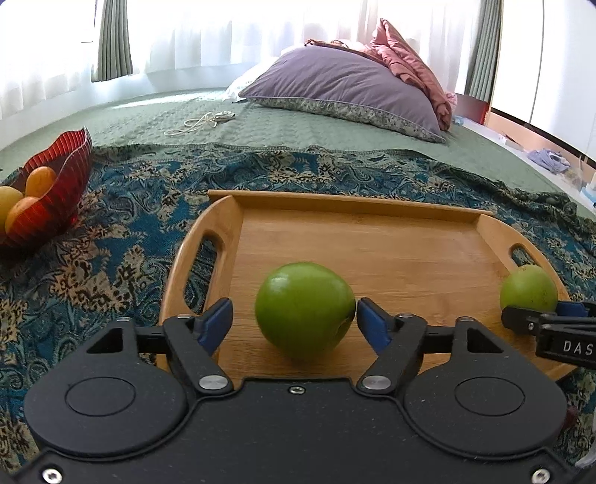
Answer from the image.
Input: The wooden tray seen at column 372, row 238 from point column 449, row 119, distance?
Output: Approx. 86.1 cm.
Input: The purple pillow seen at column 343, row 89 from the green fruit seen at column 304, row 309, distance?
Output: Approx. 81.2 cm.
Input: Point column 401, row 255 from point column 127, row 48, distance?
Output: Approx. 164.1 cm.
